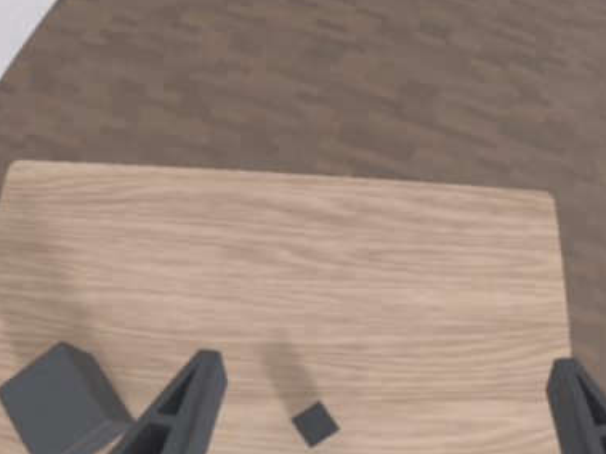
The distance from the block at 315,424 to pixel 0,438 is 229 mm.
The distance between the lens and pixel 566,77 is 457 mm.
In this photo, of pixel 141,372 and pixel 347,28, the one closer to the camera is pixel 141,372.
